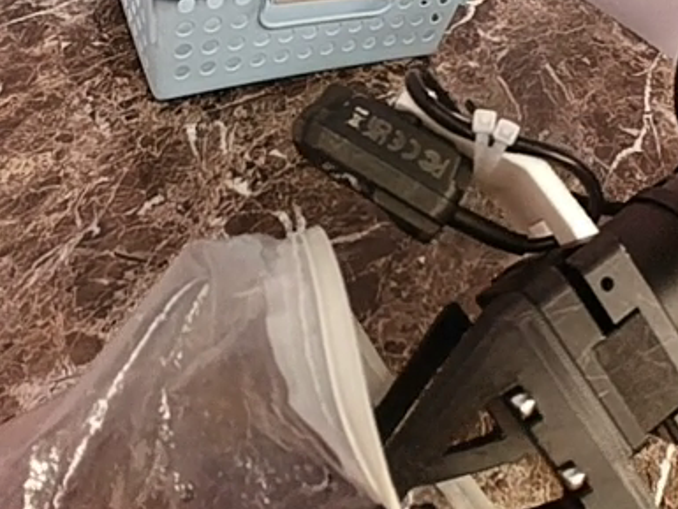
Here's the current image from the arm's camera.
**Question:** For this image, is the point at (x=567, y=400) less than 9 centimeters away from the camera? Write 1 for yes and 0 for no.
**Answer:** 0

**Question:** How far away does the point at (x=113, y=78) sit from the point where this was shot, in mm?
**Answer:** Around 329 millimeters

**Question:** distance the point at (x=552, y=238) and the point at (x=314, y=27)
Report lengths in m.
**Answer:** Around 0.210 meters

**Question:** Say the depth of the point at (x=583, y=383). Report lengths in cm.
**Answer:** Around 11.9 centimeters

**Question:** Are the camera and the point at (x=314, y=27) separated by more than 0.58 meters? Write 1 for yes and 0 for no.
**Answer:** 0

